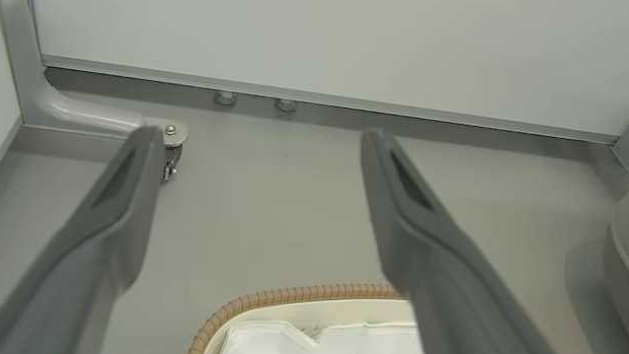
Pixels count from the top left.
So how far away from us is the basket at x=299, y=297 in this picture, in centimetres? Approximately 43.7 cm.
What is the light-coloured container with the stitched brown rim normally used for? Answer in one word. Storage
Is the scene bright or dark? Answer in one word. Bright
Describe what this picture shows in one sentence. Two grey gripper fingers reach over a grey surface, with a lined container with a brown stitched rim at the bottom and a white panel and a caster wheel on a grey leg at the top.
